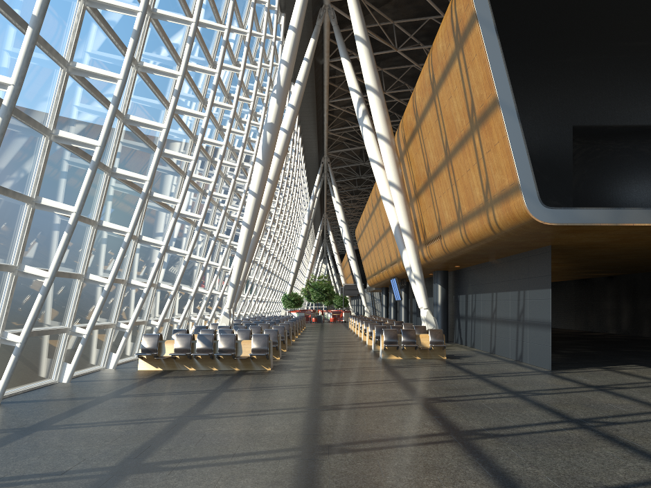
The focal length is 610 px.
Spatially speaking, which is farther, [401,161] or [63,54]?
[401,161]

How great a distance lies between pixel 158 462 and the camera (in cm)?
592

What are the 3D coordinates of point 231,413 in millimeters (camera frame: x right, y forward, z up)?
(-1369, 8693, -2472)

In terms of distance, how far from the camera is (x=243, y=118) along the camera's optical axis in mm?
24875

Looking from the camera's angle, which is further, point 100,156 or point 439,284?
point 439,284

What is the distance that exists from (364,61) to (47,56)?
13592mm

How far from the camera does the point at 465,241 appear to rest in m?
16.2

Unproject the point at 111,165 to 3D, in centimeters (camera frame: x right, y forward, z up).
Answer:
(-435, 1257, 158)

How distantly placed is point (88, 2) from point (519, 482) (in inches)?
373

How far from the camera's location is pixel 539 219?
1131 cm

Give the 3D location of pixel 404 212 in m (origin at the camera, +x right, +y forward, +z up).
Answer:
(2.82, 21.98, 1.11)

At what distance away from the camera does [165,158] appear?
1589cm

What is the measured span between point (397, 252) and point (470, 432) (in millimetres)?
21959

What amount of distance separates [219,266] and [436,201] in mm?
8997

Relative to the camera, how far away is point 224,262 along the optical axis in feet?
92.9

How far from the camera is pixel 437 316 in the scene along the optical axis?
25.7 metres

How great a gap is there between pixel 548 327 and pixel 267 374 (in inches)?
272

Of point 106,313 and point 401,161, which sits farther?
point 401,161

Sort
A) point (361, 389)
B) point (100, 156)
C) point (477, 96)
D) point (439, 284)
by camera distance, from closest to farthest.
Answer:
point (100, 156) → point (361, 389) → point (477, 96) → point (439, 284)

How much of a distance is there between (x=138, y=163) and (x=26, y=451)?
901 cm

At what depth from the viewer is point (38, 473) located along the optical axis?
18.1ft

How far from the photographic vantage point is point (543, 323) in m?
15.2

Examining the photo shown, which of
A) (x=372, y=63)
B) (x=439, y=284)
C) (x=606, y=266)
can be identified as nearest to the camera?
(x=372, y=63)
